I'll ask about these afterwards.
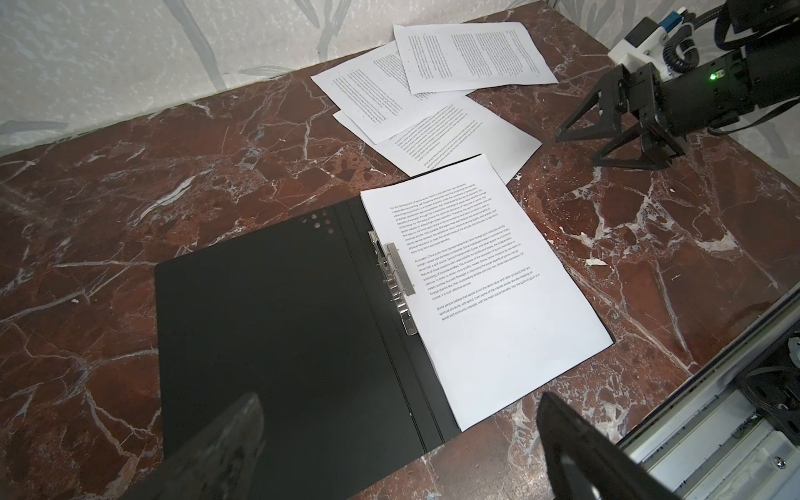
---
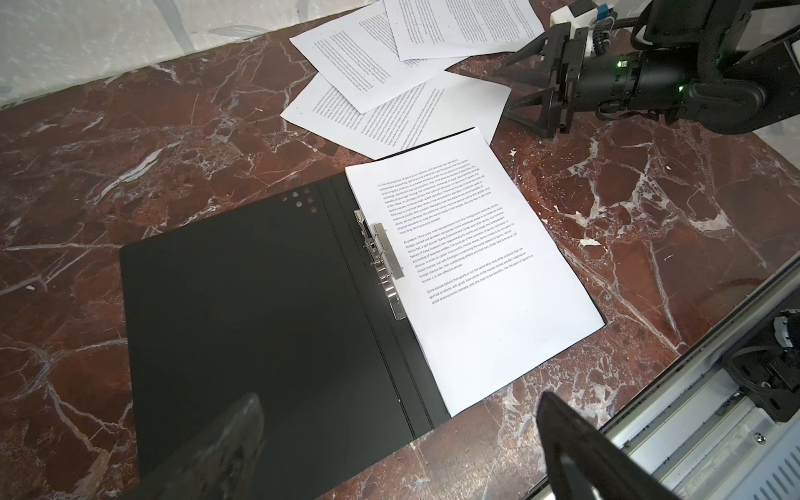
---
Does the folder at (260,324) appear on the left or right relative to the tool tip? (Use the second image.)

left

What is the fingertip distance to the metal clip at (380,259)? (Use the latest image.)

~0.247 meters

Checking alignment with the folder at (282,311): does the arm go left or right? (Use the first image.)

left

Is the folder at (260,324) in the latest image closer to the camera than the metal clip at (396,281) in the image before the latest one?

yes

